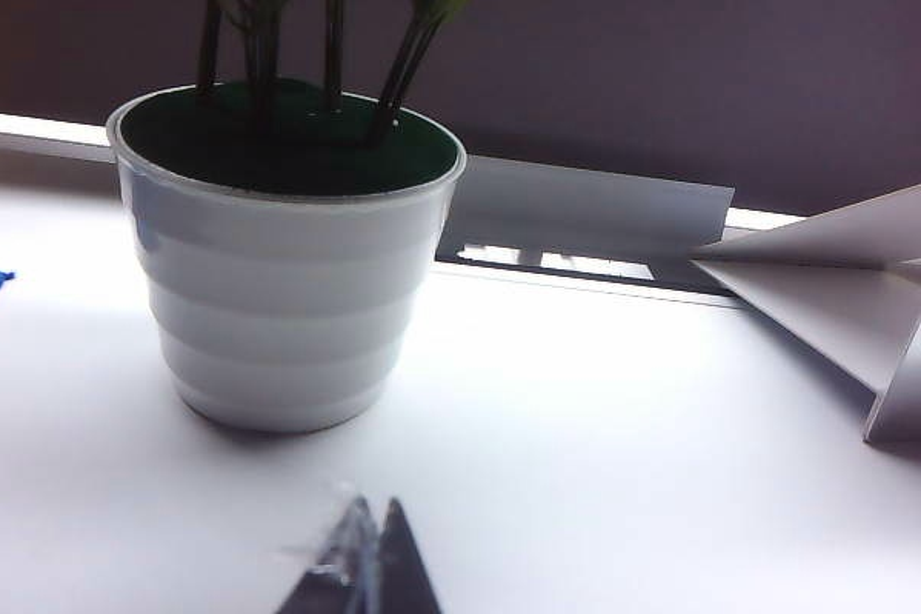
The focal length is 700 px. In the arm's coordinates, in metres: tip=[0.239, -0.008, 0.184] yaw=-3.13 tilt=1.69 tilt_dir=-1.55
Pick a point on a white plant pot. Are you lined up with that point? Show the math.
White plant pot: at (288, 268)
Where the gripper would land if lowered vertically: below the image
Error right in the image ≈ -0.050 m
Error up in the image ≈ 0.184 m
Image right, in the arm's axes = (cos(yaw), sin(yaw)) = (cos(-3.13), sin(-3.13)) = (-1.000, -0.012)
Image up, in the arm's axes = (-sin(yaw), cos(yaw)) = (0.012, -1.000)
Move = error right × image right + error up × image up = -0.050 × (-1.000, -0.012) + 0.184 × (0.012, -1.000) = (0.052, -0.183) m
Goal = tip + move = (0.239, -0.008) + (0.052, -0.183) = (0.291, -0.191) m
Distance to move = √(0.052² + (-0.183)²) = 0.190 m
Lined up (within 0.02 m)? 0.190 ≥ 0.02, so no
